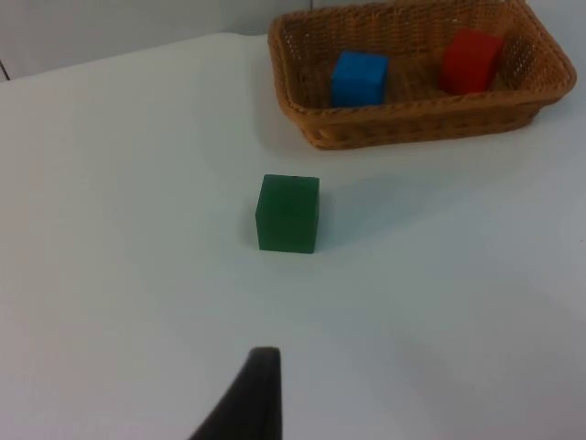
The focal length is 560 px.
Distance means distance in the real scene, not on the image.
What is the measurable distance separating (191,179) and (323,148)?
0.139 m

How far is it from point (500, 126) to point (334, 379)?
32.6 centimetres

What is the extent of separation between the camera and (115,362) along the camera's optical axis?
43.8 centimetres

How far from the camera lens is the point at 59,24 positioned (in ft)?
2.170

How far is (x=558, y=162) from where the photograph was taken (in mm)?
565

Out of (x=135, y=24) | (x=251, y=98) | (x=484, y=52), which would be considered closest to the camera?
(x=484, y=52)

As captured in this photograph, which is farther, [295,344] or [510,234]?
[510,234]

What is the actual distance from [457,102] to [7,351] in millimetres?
444

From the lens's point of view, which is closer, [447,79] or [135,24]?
[447,79]

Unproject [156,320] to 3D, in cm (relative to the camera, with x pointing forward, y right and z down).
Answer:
(46.1, -11.5, 7.4)

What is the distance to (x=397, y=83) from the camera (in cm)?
64.1

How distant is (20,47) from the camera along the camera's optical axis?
2.175 ft

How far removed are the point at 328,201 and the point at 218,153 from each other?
13.4cm

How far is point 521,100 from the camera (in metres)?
0.534

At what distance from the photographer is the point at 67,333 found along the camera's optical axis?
0.456 m

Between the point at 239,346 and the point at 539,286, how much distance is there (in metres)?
0.253

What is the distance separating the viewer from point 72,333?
0.456 meters

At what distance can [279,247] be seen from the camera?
19.58 inches

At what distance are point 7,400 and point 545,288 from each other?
16.95 inches

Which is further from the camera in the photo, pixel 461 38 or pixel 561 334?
pixel 461 38

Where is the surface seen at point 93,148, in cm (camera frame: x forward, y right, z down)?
(60.1, -21.6, -8.7)

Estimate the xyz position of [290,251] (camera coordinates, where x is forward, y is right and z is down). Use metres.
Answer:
(0.501, -0.005, 0.019)

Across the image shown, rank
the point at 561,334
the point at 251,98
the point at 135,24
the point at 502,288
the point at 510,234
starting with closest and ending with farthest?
1. the point at 561,334
2. the point at 502,288
3. the point at 510,234
4. the point at 251,98
5. the point at 135,24
